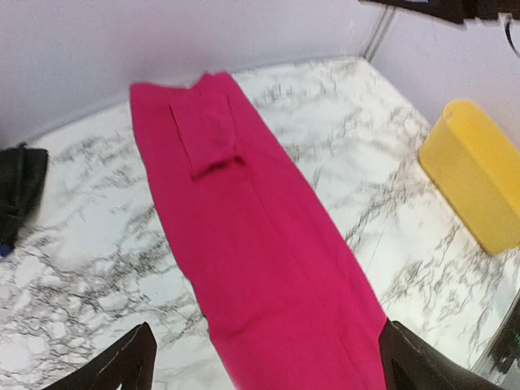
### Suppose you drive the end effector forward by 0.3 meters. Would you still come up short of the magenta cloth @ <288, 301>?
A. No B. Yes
A

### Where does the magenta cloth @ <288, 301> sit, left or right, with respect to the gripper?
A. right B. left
A

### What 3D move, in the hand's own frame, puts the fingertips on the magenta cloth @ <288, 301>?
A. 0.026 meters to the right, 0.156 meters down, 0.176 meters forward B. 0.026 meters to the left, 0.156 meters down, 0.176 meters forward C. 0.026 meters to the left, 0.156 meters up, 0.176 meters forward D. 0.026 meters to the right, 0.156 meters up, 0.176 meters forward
A

